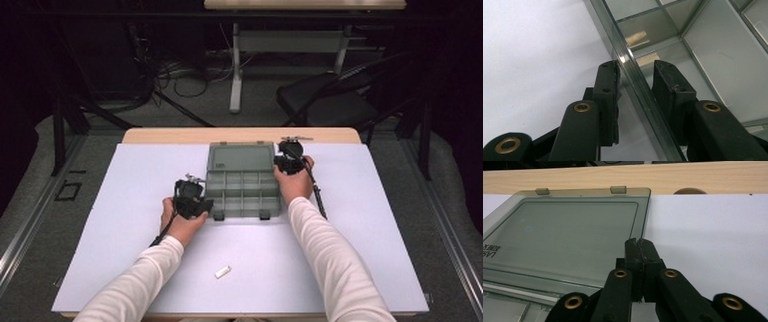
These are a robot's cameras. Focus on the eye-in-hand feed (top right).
Judge whether point column 538, row 99 lies more than 26 centimeters away from the camera. nope
Determine the distance from the side wall at column 602, row 10 to point column 538, row 99. Roughly is fine. ~6 centimeters
Give the depth of point column 490, row 130 relative to the camera. Roughly is fine. ~10 centimeters
Depth reading at the side wall at column 602, row 10? Roughly is fine. ~8 centimeters
